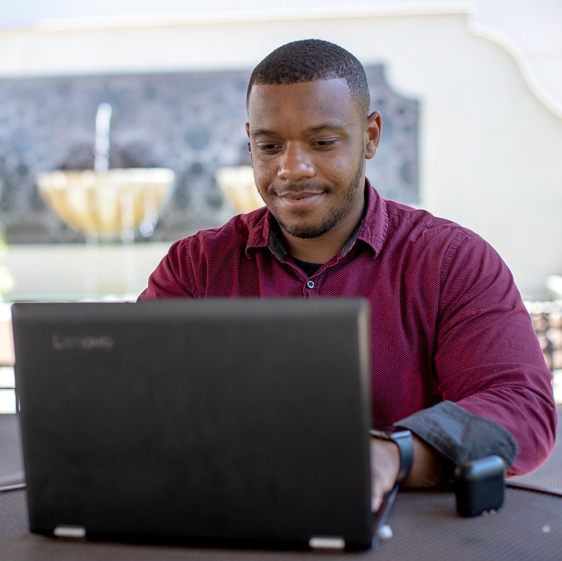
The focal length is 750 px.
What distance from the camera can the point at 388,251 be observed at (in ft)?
4.83

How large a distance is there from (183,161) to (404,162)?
5.10 feet

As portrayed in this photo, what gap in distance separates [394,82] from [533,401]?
170 inches

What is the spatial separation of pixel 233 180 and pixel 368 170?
3.06 feet

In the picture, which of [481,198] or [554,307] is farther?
[481,198]

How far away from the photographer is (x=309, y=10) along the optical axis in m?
5.10

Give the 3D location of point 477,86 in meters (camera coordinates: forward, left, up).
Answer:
(5.00, -1.31, 1.29)

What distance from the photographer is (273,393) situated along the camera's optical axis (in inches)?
28.1

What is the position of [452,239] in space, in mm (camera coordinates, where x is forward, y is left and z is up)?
(1446, -331, 80)

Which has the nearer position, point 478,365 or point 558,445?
point 478,365

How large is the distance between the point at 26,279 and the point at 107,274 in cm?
60

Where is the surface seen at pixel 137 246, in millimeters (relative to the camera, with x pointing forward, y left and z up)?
(5277, 1004, 241)

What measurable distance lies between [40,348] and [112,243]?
4646 millimetres

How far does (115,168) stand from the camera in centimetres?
534

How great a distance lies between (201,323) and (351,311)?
0.47 feet

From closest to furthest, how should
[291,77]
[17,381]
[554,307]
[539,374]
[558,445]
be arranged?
[17,381], [539,374], [291,77], [558,445], [554,307]

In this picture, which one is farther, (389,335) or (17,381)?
(389,335)

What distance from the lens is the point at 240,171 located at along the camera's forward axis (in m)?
5.21

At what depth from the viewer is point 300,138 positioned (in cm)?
139

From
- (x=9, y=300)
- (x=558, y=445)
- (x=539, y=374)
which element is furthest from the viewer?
(x=9, y=300)

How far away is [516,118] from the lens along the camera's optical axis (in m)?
4.98

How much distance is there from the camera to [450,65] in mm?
5000

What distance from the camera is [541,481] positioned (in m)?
1.88
